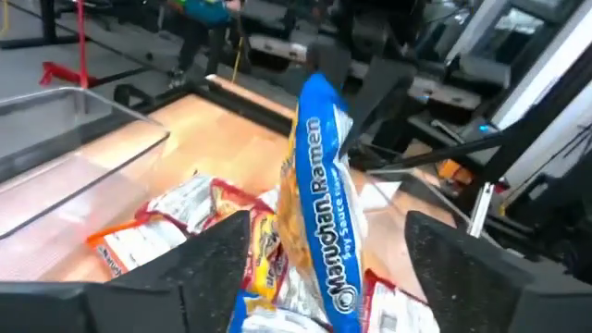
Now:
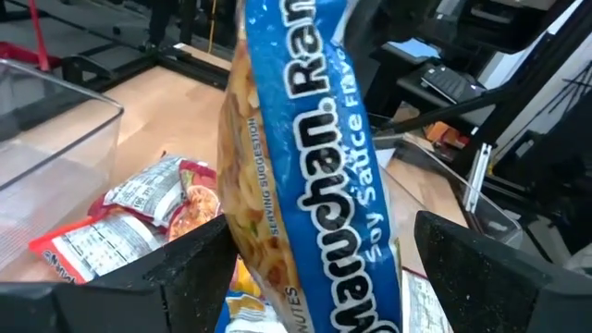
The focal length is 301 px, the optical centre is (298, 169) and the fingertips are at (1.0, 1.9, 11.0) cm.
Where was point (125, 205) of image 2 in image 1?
[164, 213]
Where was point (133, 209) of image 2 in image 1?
[171, 216]
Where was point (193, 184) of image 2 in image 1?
[222, 199]
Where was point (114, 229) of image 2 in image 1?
[155, 232]
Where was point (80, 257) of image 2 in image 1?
[127, 252]
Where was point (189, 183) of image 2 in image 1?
[218, 198]
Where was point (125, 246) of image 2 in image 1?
[163, 246]
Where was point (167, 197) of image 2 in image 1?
[200, 208]
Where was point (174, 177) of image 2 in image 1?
[206, 192]
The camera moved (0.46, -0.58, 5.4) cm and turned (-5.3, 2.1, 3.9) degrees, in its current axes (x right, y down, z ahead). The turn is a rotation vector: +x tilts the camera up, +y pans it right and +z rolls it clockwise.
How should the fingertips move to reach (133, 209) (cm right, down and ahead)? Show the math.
In image 1: (171, 216)
Lens distortion: small
With the camera's turn undone = (171, 216) rotated by (5.3, -2.1, -3.9) degrees = (162, 197)
Parallax in x = 162 − 133 = 29 px
Pixels from centre = 162 − 298 = -136 px
Depth = (focal length × move right − pixels from centre × move ahead) / parallax = (301 × 0.46 − (-136) × 5.4) / 29 = (138.46 − (-734.4)) / 29 = 872.86 / 29 = 30.1 cm
Right of the camera ≈ -16.7 cm
Down from the camera ≈ 4.0 cm
Offset = (right, down, depth) − fingertips = (-16.7, 4.0, 30.1) − (1.0, 1.9, 11.0) = (-17.7, 2.1, 19.1) cm
If I closed now, would that point be between the fingertips? no
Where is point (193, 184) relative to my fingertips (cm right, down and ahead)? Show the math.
In image 1: (222, 199)
Lens distortion: small
With the camera's turn undone = (222, 199) rotated by (5.3, -2.1, -3.9) degrees = (212, 177)
Parallax in x = 212 − 193 = 19 px
Pixels from centre = 212 − 298 = -86 px
Depth = (focal length × move right − pixels from centre × move ahead) / parallax = (301 × 0.46 − (-86) × 5.4) / 19 = (138.46 − (-464.4)) / 19 = 602.86 / 19 = 31.7 cm
Right of the camera = (x − centre x) × depth / focal length = (193 − 298) × 31.7 / 301 = -11.1 cm
Down from the camera = (y − centre y) × depth / focal length = (184 − 169) × 31.7 / 301 = 1.6 cm
Offset = (right, down, depth) − fingertips = (-11.1, 1.6, 31.7) − (1.0, 1.9, 11.0) = (-12.1, -0.3, 20.7) cm
If I closed now, would that point be between the fingertips? no
